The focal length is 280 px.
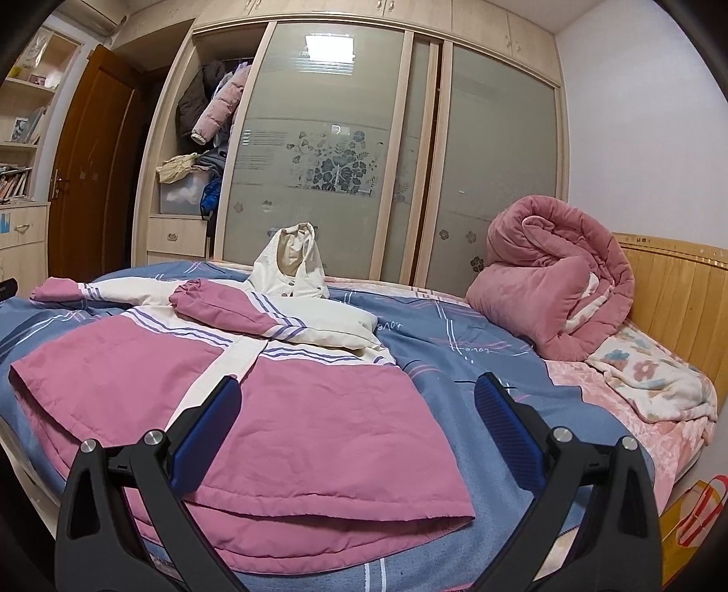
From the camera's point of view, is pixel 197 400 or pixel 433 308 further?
pixel 433 308

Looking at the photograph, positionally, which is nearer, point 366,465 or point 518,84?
point 366,465

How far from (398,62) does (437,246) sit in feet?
3.300

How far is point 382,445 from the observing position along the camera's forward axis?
0.244 metres

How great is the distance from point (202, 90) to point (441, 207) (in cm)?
157.9

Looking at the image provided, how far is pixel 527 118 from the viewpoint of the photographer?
1132 mm

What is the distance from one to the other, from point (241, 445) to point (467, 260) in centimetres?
131.2

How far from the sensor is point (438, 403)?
345 millimetres

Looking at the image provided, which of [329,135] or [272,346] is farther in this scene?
[329,135]

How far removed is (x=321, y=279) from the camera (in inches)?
31.25

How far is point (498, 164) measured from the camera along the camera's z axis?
119.9 centimetres

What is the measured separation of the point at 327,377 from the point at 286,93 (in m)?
1.358

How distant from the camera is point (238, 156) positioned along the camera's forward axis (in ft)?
3.758

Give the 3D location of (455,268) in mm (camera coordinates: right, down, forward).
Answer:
(469, -142, 1324)

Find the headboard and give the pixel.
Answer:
(683, 283)

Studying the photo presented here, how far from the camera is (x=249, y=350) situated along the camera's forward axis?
16.26 inches

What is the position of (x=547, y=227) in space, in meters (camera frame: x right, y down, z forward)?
(0.648, -0.242, 0.797)

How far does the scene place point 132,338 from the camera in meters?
0.322
